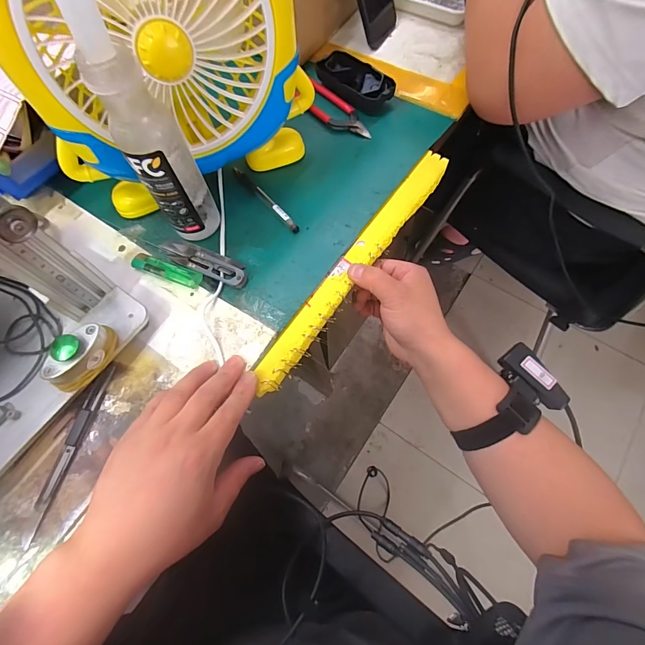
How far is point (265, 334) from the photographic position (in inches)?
13.29

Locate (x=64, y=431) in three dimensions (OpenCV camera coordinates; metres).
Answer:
(-0.231, 0.097, 0.319)

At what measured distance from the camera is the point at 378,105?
1.503 feet

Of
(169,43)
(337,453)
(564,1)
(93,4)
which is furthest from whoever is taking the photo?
(337,453)

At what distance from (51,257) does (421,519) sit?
37.91 inches

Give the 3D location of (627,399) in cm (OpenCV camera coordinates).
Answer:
(87.4, 22.1, 102.2)

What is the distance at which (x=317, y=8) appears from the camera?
0.485 meters

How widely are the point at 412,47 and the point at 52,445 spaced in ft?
2.192

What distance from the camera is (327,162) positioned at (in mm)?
436

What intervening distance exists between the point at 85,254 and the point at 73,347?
142 millimetres

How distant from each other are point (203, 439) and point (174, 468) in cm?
2.6

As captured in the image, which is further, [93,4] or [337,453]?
[337,453]

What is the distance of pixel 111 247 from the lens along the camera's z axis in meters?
0.401

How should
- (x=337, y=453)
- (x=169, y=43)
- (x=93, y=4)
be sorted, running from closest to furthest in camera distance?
(x=93, y=4)
(x=169, y=43)
(x=337, y=453)

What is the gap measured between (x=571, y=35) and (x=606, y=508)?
1.447ft

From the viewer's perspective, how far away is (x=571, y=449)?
12.52 inches

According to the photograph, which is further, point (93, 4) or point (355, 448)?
point (355, 448)

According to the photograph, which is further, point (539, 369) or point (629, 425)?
point (629, 425)

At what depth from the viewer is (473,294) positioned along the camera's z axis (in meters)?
1.157

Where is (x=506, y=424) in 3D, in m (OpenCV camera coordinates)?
(0.168, 0.093, 0.326)

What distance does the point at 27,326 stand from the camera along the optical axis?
1.103ft

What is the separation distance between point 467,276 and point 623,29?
0.903 m

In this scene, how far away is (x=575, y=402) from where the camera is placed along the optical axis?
106.6 cm
